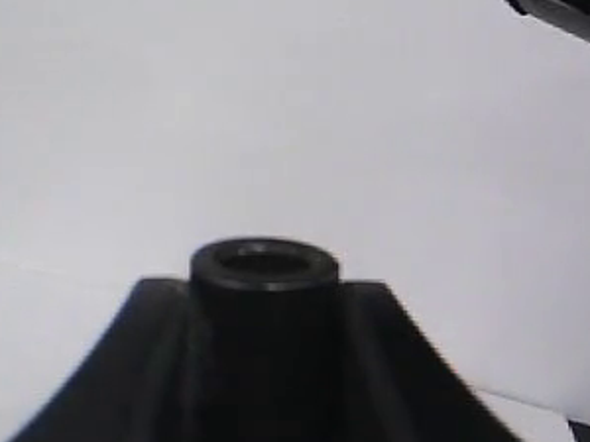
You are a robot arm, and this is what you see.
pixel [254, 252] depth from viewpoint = 0.11 metres
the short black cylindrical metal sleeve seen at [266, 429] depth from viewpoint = 0.11 metres
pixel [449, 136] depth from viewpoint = 0.70 metres
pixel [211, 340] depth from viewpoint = 0.11 metres
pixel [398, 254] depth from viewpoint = 0.75 metres
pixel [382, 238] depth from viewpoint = 0.75 metres
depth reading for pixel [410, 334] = 0.10 metres
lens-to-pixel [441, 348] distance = 0.79 metres
